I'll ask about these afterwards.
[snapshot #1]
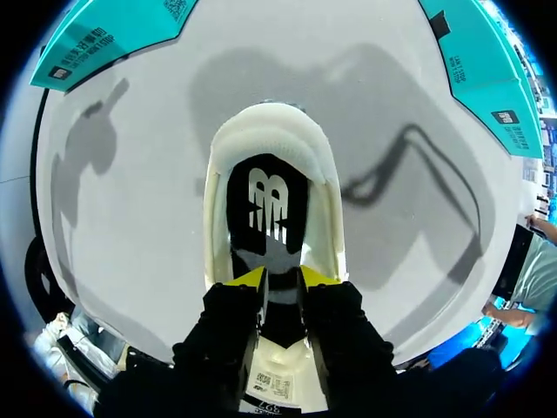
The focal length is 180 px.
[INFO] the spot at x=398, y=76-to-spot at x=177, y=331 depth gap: 2.2 inches
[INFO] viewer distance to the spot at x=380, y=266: 7.7 inches
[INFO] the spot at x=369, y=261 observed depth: 7.6 inches
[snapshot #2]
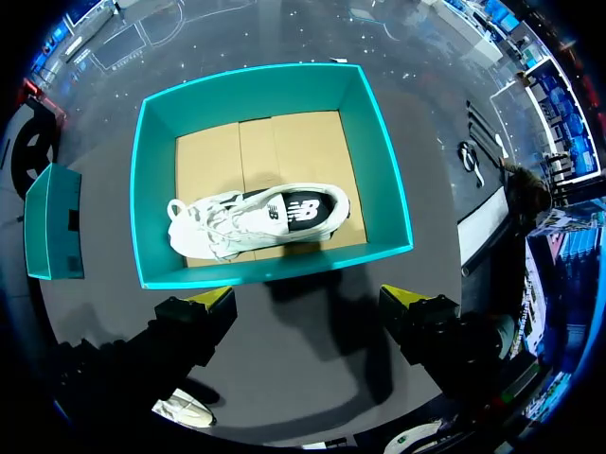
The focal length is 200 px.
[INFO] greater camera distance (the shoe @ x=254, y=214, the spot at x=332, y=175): the spot at x=332, y=175
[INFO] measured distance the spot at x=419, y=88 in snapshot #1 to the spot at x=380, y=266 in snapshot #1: 9.4 inches
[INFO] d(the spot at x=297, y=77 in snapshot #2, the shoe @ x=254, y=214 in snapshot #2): 9.2 inches
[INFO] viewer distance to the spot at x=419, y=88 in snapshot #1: 6.2 inches
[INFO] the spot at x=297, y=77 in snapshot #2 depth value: 10.6 inches
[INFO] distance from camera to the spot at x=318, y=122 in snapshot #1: 6.5 inches
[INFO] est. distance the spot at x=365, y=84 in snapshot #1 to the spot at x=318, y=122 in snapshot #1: 2.9 inches
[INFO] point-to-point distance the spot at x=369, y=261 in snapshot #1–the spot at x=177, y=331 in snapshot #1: 12.3 inches
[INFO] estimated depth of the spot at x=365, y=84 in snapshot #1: 6.2 inches
